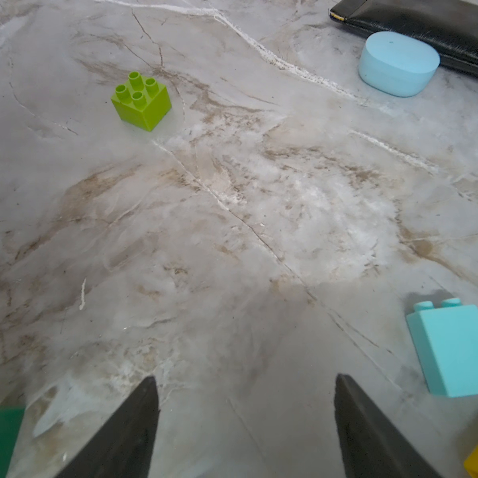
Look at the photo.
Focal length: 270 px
[request] For a grab at the centre of this view, which way would the grab be too far relative to the lone lime cube near (142, 103), left or right?
[reply] Right.
[request] If the left and right halves of the photo were swapped, would the black pouch end up in the left half?
[reply] Yes.
[request] Pushing the black pouch leftward: does that bring it nearer the image centre?
[reply] Yes.
[request] If pixels are streamed from the bottom row upward, does the lone lime cube near (142, 103) arrive after the light blue brick near (456, 351)?
[reply] Yes.
[request] A gripper heading camera-left to come level with the light blue brick near (456, 351) halts here. Which error is this, stopped short or overshot?
[reply] Overshot.
[request] Reading the image from its top edge downward, does the light blue brick near (456, 351) come before the black pouch?
[reply] No.
